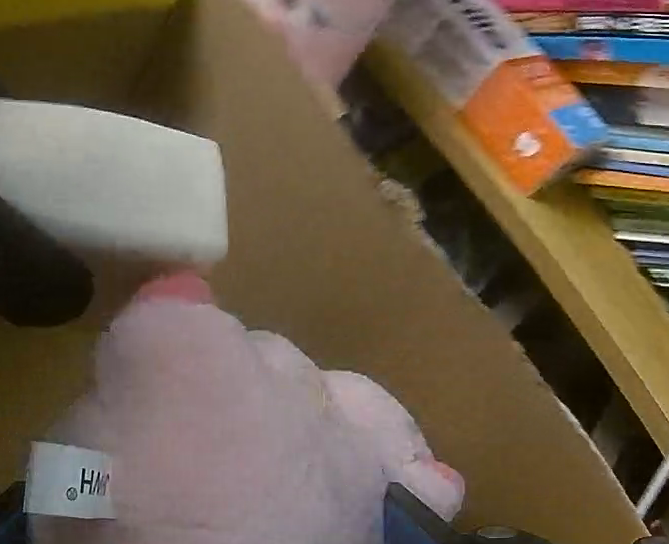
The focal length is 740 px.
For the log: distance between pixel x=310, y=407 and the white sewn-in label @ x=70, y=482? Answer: 4.6 cm
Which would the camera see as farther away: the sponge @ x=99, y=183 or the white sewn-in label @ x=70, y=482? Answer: the sponge
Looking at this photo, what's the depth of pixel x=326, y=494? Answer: 12.0 cm
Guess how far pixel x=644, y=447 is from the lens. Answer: 48.1 cm
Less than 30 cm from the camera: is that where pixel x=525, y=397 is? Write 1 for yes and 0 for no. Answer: 1
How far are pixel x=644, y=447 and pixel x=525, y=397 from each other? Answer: 35.8 cm
